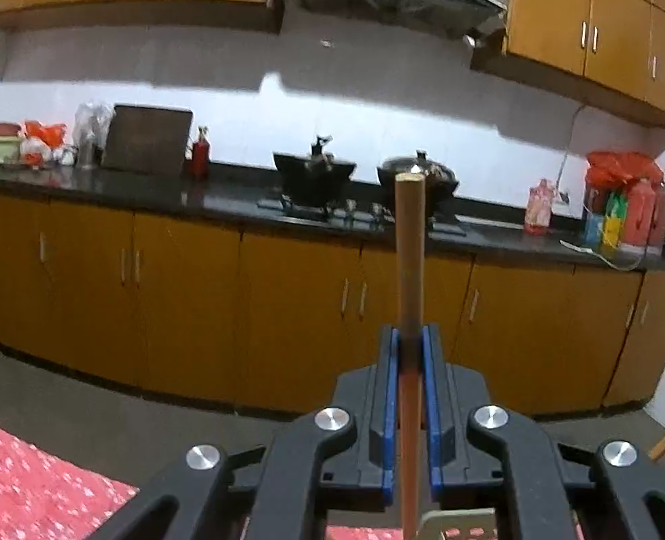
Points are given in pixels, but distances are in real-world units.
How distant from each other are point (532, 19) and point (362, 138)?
0.888 m

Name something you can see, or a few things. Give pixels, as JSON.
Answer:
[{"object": "dark kitchen counter", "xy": [153, 190]}]

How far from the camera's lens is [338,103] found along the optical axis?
5.635ft

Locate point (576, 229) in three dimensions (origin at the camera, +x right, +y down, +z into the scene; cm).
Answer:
(124.0, -19.3, 187.6)

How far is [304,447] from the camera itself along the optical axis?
2.92 inches

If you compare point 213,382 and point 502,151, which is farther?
point 502,151

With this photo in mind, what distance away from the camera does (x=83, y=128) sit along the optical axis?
159.5 centimetres

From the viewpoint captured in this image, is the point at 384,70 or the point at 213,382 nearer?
the point at 213,382

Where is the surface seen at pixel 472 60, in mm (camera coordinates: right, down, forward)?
(612, -958, 1660)

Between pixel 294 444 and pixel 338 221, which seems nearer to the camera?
pixel 294 444

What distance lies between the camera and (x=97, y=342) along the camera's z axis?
137.6 centimetres

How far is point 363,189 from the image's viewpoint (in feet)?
5.770

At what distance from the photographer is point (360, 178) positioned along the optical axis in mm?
1797

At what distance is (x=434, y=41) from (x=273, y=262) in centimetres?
123.4

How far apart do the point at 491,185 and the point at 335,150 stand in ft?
2.435

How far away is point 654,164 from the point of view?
1596 mm

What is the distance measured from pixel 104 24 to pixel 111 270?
3.988ft

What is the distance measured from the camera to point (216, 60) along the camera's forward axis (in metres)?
1.652
